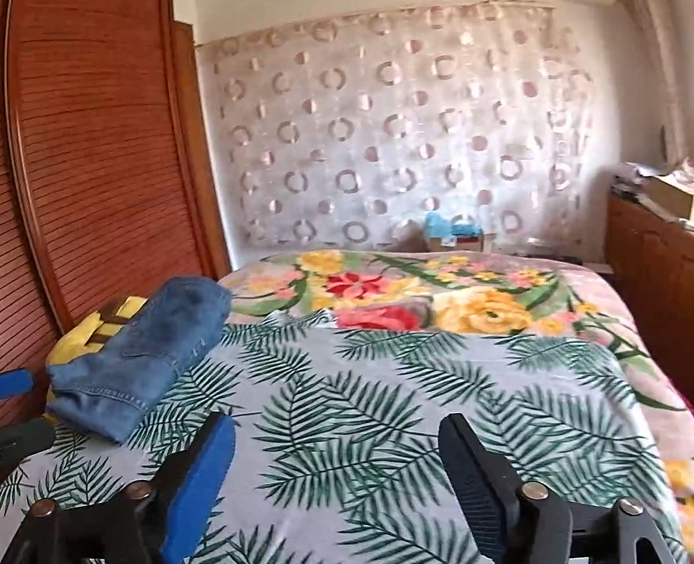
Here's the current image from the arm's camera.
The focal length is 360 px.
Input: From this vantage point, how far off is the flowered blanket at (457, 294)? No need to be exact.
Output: 1.13 meters
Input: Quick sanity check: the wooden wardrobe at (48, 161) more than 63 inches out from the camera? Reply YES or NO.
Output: NO
